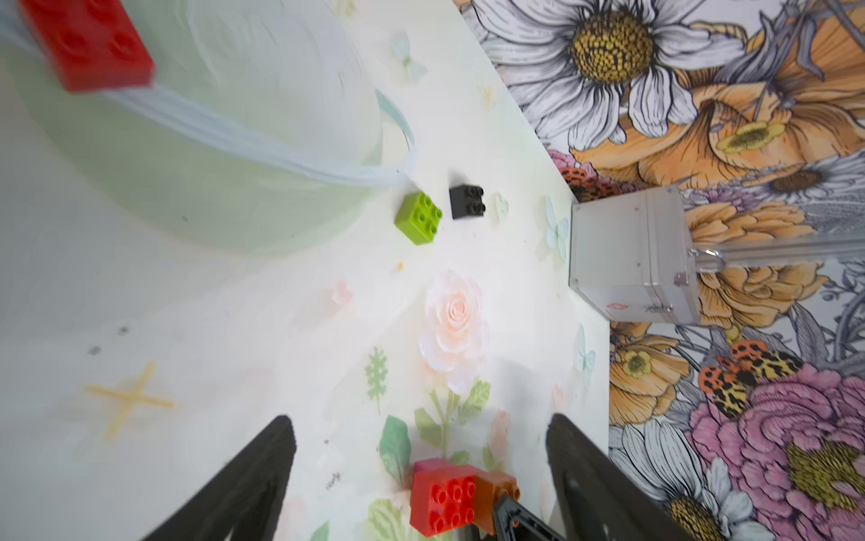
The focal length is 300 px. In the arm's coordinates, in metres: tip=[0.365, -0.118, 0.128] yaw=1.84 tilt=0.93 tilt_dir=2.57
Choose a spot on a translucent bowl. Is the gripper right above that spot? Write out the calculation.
Translucent bowl: at (281, 155)
Spot straight below the gripper: (277, 366)
Offset right in the image ~ -0.002 m
Offset up in the image ~ 0.126 m
Image right, in the arm's axes = (cos(yaw), sin(yaw)) = (cos(1.84), sin(1.84)) = (-0.266, 0.964)
Image up, in the arm's axes = (-sin(yaw), cos(yaw)) = (-0.964, -0.266)
Move = offset right * image right + offset up * image up = -0.002 * (-0.266, 0.964) + 0.126 * (-0.964, -0.266) = (-0.121, -0.035) m
Goal = tip + move = (0.365, -0.118) + (-0.121, -0.035) = (0.244, -0.153) m
Distance to move = sqrt((-0.121)**2 + (-0.035)**2) = 0.126 m
Lined up (within 0.02 m)? 0.126 >= 0.02, so no
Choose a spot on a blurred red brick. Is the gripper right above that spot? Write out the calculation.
Blurred red brick: at (86, 43)
Spot straight below the gripper: (277, 366)
Offset right in the image ~ -0.088 m
Offset up in the image ~ 0.139 m
Image right, in the arm's axes = (cos(yaw), sin(yaw)) = (cos(1.84), sin(1.84)) = (-0.266, 0.964)
Image up, in the arm's axes = (-sin(yaw), cos(yaw)) = (-0.964, -0.266)
Move = offset right * image right + offset up * image up = -0.088 * (-0.266, 0.964) + 0.139 * (-0.964, -0.266) = (-0.111, -0.122) m
Goal = tip + move = (0.365, -0.118) + (-0.111, -0.122) = (0.254, -0.240) m
Distance to move = sqrt((-0.111)**2 + (-0.122)**2) = 0.165 m
Lined up (within 0.02 m)? 0.165 >= 0.02, so no
